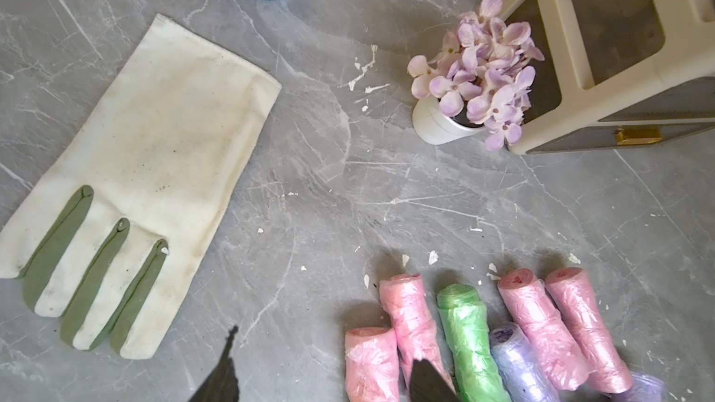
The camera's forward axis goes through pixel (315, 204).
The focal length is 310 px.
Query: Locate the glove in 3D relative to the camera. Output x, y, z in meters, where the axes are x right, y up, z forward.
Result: (-0.165, -0.024, 0.247)
